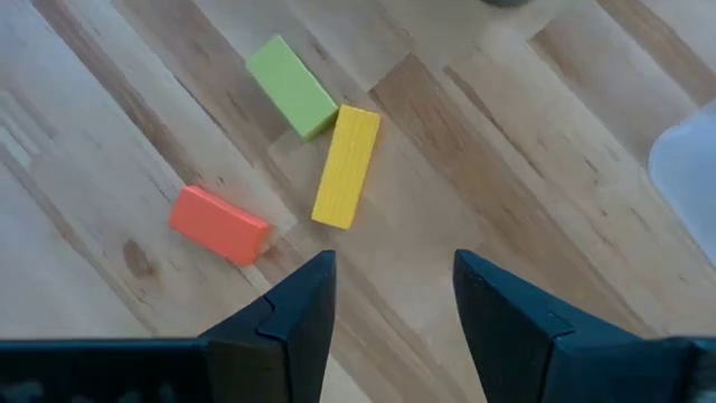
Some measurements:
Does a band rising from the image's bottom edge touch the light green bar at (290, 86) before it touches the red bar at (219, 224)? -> No
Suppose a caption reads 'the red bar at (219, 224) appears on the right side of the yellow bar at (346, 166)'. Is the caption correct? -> No
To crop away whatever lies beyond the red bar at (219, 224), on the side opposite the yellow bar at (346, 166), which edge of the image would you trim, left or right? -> Left
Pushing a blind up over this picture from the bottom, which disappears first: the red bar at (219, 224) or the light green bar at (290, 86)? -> The red bar
